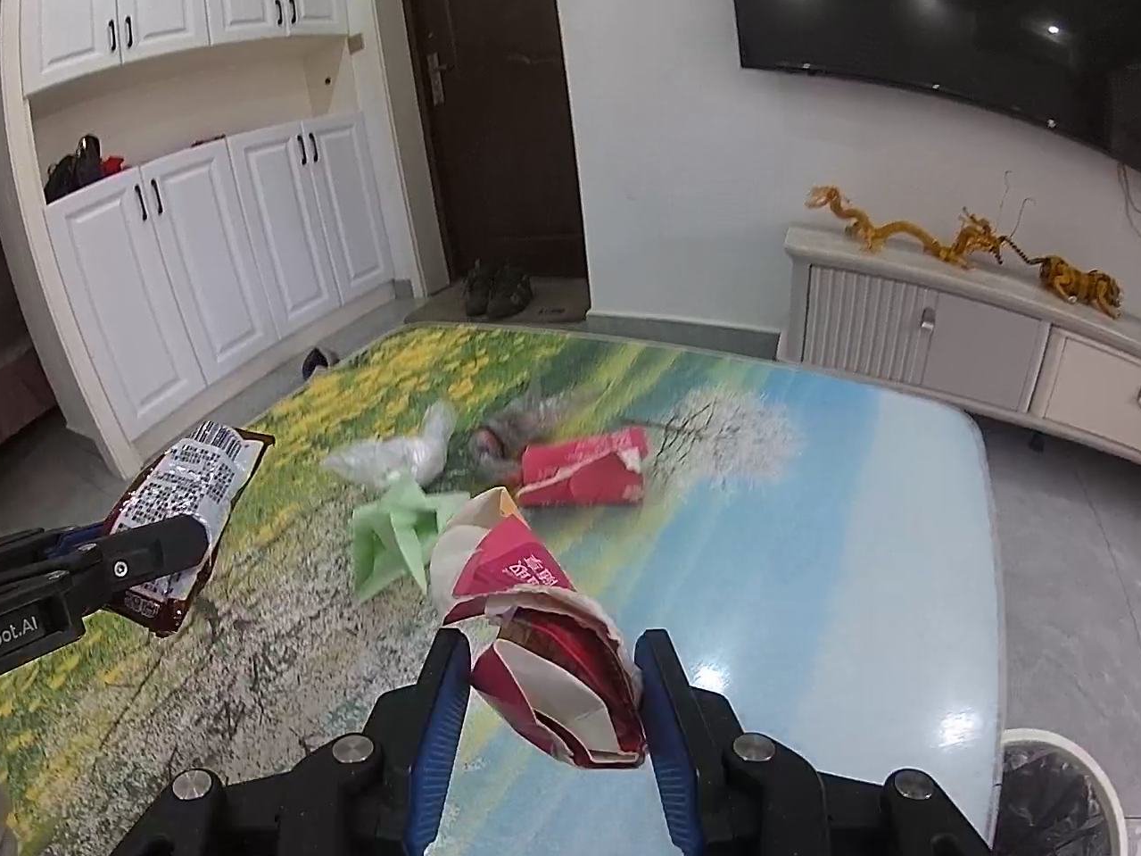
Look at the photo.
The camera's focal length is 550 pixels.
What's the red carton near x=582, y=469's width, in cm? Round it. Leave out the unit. 4
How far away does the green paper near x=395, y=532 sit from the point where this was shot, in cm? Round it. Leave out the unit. 23
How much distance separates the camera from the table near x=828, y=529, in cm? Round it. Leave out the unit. 26
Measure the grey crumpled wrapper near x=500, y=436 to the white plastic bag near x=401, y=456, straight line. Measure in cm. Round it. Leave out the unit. 6
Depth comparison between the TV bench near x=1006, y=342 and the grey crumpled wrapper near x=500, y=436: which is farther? TV bench
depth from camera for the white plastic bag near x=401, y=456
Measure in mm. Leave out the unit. 314
